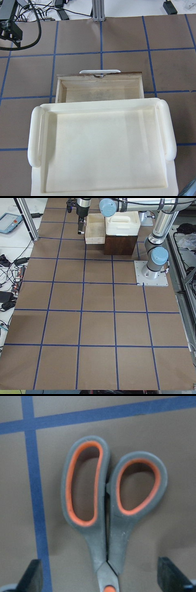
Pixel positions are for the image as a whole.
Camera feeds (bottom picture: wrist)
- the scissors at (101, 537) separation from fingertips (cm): 3.1
